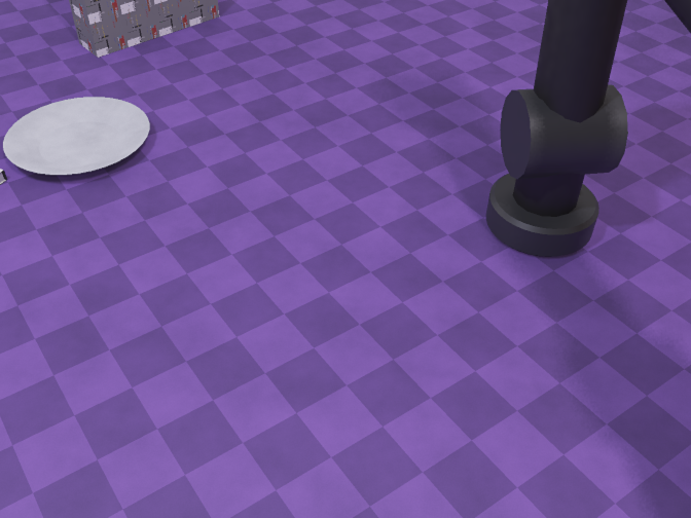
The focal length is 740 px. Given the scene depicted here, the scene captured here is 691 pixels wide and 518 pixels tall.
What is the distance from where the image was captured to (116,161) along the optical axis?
31.26 inches

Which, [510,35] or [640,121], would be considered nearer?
[640,121]

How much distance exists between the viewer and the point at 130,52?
1.02m

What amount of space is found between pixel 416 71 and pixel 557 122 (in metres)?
0.39

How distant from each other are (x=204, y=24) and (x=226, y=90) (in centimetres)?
20.3

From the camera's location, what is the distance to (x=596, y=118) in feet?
2.10

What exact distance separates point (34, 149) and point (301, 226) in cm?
33.2

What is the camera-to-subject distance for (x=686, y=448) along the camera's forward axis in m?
0.56

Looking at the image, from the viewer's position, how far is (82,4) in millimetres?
961

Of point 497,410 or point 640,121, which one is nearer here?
point 497,410

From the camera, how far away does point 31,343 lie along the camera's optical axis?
2.049 feet

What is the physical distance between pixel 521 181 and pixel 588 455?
266mm

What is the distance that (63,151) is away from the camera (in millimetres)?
831

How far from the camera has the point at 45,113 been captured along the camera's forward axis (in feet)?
2.86

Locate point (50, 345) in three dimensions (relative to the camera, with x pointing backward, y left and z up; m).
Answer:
(-0.623, 0.251, -0.074)

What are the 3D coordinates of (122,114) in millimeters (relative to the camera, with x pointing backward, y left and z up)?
(-875, 266, 172)

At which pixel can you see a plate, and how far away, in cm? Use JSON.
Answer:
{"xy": [76, 136], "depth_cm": 85.4}
